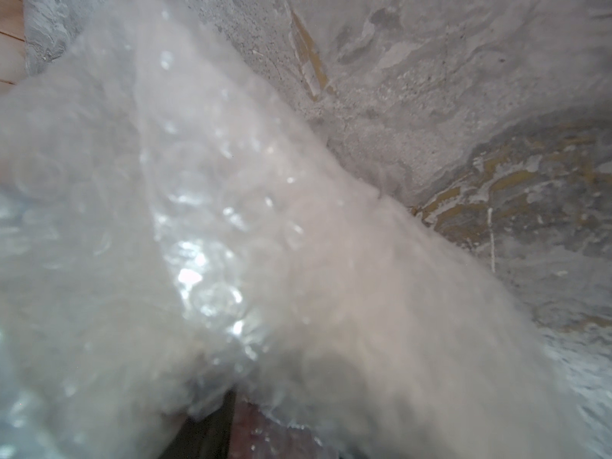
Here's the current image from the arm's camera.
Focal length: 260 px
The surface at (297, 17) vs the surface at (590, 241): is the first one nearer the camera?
No
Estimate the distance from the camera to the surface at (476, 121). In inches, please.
4.5
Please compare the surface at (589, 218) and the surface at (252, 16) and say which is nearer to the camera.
surface at (589, 218)
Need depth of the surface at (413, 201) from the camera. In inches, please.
5.1
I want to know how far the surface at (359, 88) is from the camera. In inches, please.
5.3
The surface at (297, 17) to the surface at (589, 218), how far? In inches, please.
6.3
